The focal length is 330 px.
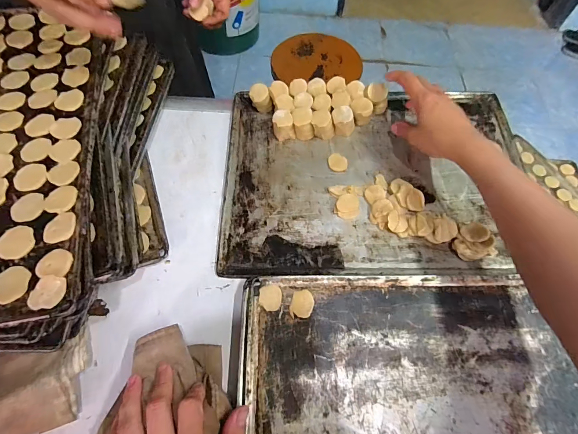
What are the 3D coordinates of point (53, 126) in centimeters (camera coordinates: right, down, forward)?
(-27.0, -10.4, 37.6)

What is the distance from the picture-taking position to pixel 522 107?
5.612ft

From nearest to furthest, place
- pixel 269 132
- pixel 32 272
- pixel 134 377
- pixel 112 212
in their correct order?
1. pixel 32 272
2. pixel 134 377
3. pixel 112 212
4. pixel 269 132

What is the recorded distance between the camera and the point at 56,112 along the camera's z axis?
38.7cm

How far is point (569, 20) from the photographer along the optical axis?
6.410 feet

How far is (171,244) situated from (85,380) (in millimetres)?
180

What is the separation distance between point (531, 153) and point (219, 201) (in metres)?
0.78

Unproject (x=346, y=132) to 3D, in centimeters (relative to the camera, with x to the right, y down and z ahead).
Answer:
(9.3, -13.6, 52.7)

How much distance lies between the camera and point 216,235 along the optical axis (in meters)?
0.45

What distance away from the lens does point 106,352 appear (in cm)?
38.3

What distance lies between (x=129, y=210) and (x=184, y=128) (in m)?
0.19

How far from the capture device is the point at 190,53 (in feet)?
2.29

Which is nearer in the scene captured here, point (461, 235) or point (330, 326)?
point (330, 326)

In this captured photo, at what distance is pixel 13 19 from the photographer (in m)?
0.46

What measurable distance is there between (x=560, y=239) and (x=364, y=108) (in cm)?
30.8

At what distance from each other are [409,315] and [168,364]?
0.916ft

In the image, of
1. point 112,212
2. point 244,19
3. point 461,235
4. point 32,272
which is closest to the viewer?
point 32,272

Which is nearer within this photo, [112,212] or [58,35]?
[112,212]

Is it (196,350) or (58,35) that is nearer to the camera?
(196,350)

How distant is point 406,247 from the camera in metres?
0.45

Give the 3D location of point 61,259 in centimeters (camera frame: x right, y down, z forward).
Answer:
(-20.7, 3.8, 29.8)

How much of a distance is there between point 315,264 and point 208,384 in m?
0.19

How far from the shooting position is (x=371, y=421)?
34.6cm
